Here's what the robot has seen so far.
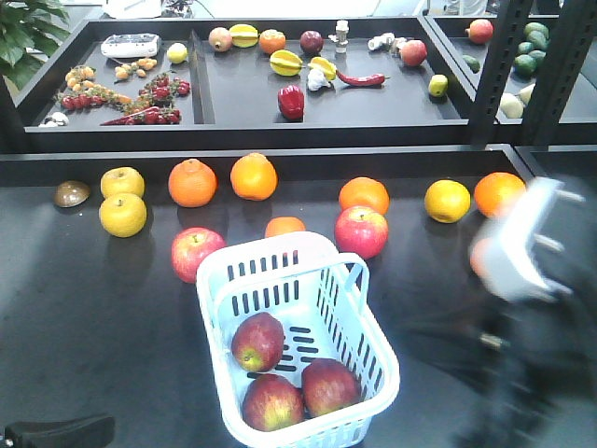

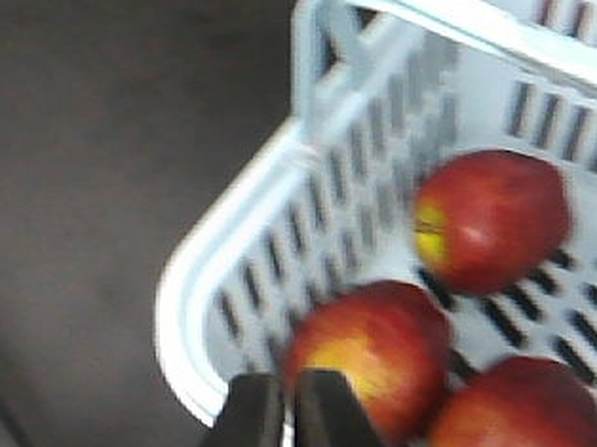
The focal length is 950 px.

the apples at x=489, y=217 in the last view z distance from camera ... 45 cm
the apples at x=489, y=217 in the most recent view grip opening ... 8 cm
